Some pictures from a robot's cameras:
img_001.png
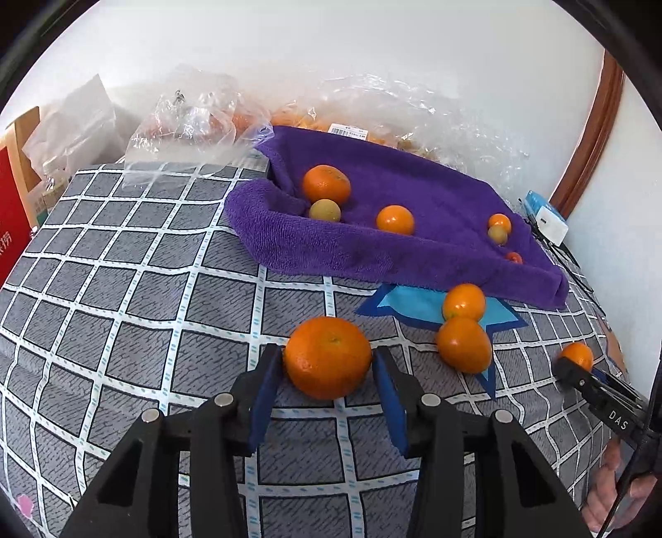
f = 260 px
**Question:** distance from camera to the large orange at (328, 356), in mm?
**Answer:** 102 mm

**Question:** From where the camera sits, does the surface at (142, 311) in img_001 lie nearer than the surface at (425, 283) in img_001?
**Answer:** Yes

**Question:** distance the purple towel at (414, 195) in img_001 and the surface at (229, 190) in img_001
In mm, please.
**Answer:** 207 mm

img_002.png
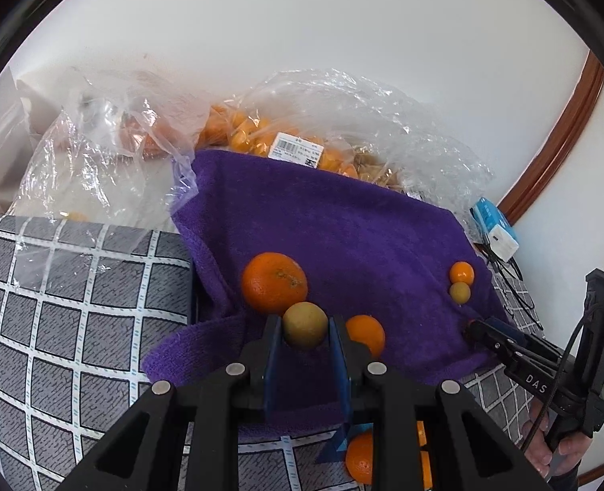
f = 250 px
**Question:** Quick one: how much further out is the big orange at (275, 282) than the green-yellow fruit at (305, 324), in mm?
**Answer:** 25 mm

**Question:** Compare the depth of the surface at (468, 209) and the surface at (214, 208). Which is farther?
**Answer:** The surface at (468, 209)

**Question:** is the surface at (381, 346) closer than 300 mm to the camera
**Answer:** Yes

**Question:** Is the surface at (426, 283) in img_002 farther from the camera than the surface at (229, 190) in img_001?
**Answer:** Yes

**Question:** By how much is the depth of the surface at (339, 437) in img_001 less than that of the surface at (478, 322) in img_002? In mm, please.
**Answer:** 82 mm

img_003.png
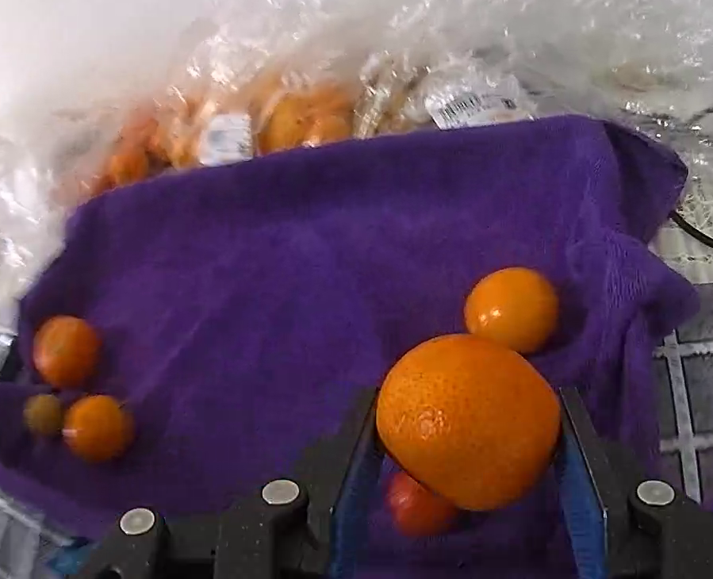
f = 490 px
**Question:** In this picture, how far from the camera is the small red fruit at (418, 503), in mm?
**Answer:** 130 mm

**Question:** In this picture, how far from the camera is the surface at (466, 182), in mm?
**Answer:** 231 mm

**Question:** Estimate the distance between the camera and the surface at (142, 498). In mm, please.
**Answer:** 186 mm

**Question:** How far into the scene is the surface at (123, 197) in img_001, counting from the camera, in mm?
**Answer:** 169 mm

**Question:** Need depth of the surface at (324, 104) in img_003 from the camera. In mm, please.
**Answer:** 315 mm

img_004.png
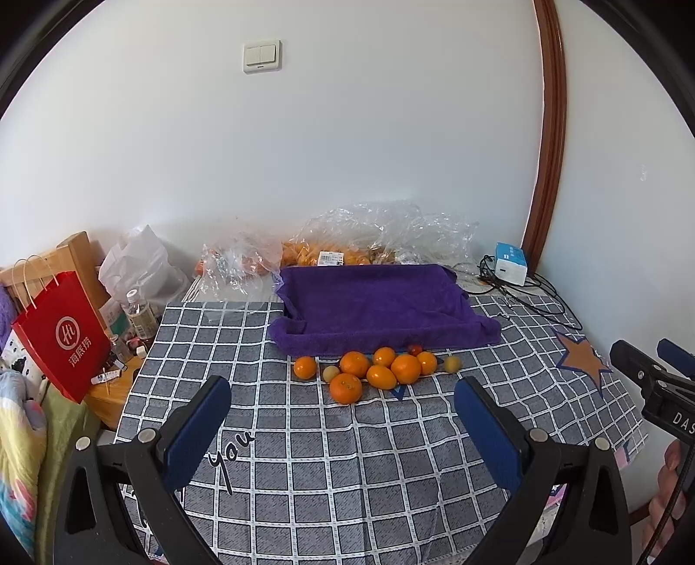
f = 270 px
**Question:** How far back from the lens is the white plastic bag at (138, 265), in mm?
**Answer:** 490 mm

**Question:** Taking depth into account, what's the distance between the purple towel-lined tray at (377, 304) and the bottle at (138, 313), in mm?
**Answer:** 509 mm

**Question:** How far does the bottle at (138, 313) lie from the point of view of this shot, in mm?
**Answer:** 454 mm

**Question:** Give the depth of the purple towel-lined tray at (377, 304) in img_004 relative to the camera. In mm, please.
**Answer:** 494 mm

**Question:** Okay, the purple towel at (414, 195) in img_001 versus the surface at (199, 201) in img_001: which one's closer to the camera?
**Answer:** The surface at (199, 201) in img_001

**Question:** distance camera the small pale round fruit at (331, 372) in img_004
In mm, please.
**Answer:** 347 mm

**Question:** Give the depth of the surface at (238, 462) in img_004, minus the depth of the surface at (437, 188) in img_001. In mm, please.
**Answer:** -64 mm

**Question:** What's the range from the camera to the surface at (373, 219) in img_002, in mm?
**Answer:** 270 mm

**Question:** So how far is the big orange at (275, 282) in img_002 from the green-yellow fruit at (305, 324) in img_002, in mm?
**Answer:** 34 mm

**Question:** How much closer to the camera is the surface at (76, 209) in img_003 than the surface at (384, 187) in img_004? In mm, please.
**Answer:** 301 mm

